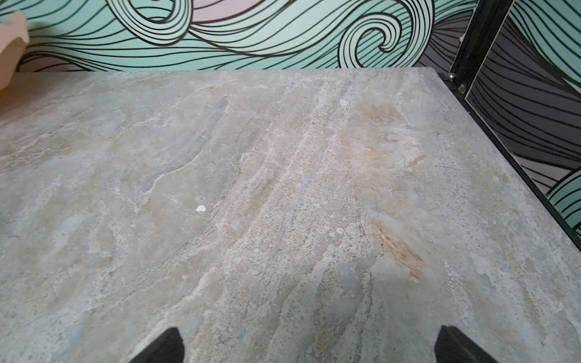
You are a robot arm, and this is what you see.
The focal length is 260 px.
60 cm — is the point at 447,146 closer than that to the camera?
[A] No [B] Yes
B

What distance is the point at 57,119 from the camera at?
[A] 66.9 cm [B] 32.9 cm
B

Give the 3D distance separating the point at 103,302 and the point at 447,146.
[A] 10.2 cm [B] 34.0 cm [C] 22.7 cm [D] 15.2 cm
B

